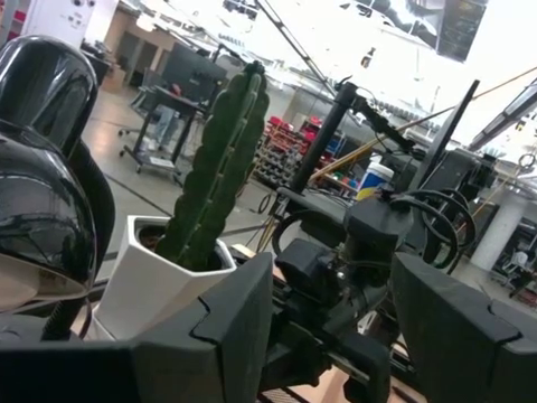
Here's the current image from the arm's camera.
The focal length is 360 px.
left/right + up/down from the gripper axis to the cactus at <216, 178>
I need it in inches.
To line the gripper up with the cactus at <216, 178> in its own frame, it should move 4.0 inches to the left and 2.0 inches down.

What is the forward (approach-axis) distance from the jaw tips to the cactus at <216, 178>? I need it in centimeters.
28.3 centimeters or so.

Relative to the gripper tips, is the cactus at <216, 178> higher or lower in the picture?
In the picture, the cactus at <216, 178> appears higher than the gripper tips.

